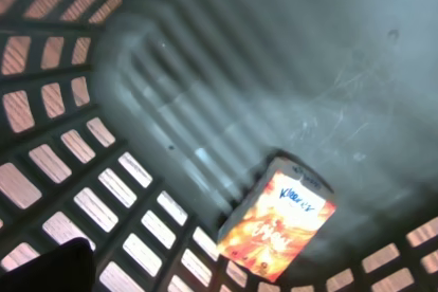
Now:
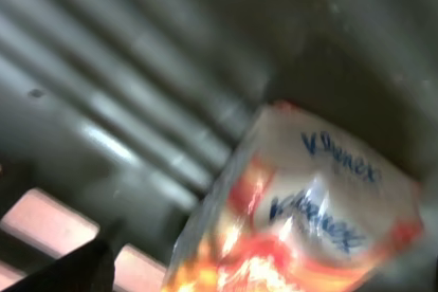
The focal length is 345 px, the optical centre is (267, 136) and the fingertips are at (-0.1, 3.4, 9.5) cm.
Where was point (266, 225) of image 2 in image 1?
[278, 202]
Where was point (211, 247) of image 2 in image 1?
[252, 214]
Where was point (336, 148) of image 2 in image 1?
[304, 173]
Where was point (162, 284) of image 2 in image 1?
[216, 245]
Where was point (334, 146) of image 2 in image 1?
[303, 172]
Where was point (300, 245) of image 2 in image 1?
[291, 213]
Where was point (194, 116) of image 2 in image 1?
[242, 162]
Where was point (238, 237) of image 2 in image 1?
[265, 208]
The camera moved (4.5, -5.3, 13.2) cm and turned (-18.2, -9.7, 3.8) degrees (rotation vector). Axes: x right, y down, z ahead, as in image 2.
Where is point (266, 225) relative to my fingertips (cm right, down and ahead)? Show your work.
Same point in image 1: (278, 202)
Lens distortion: small
Without the rotation = (278, 202) rotated by (18.2, 9.7, -3.8) degrees = (338, 89)
Disparity in y = 89 − 225 = -136 px
Pixels from centre = 89 − 136 = -47 px
Depth = (focal length × move down − pixels from centre × move ahead) / disparity = (345 × (-5.3) − (-47) × 13.2) / (-136) = (-1828.5 − (-620.4)) / (-136) = -1208.1 / (-136) = 8.9 cm
Right of the camera = (x − centre x) × depth / focal length = (266 − 267) × 8.9 / 345 = 0.0 cm
Down from the camera = (y − centre y) × depth / focal length = (225 − 136) × 8.9 / 345 = 2.3 cm
From the fingertips = (right, down, depth) − fingertips = (0.0, 2.3, 8.9) − (-0.1, 3.4, 9.5) = (0.1, -1.1, -0.6) cm
Is that point where the fingertips would close? maybe
